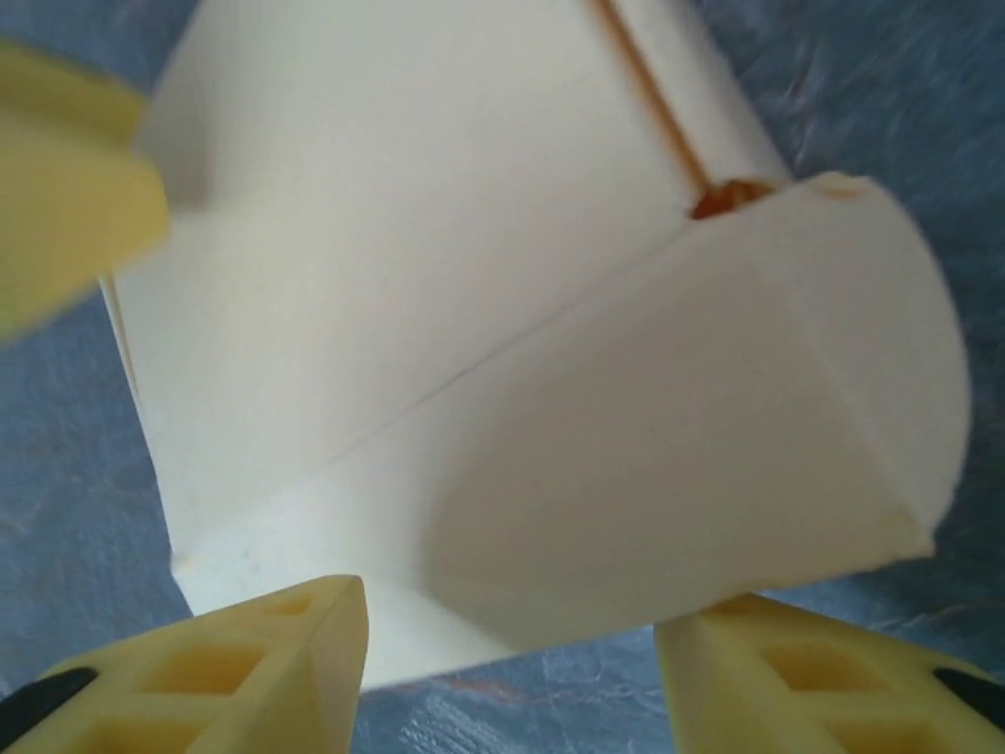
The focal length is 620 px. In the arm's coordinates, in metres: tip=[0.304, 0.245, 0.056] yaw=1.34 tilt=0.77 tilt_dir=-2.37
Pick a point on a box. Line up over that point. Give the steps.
Box: at (423, 267)
Where the gripper would land: (511, 602)
Offset right in the picture ≈ -0.016 m
Offset up in the picture ≈ 0.051 m
Picture right, in the arm's axes = (cos(yaw), sin(yaw)) = (cos(1.34), sin(1.34)) = (0.229, 0.973)
Picture up, in the arm's axes = (-sin(yaw), cos(yaw)) = (-0.973, 0.229)
Move = offset right × picture right + offset up × picture up = -0.016 × (0.229, 0.973) + 0.051 × (-0.973, 0.229) = (-0.053, -0.004) m
Target = tip + move = (0.304, 0.245) + (-0.053, -0.004) = (0.251, 0.241) m
Distance to move = √((-0.053)² + (-0.004)²) = 0.053 m
Lined up before the move (within 0.02 m)? 0.053 ≥ 0.02, so no
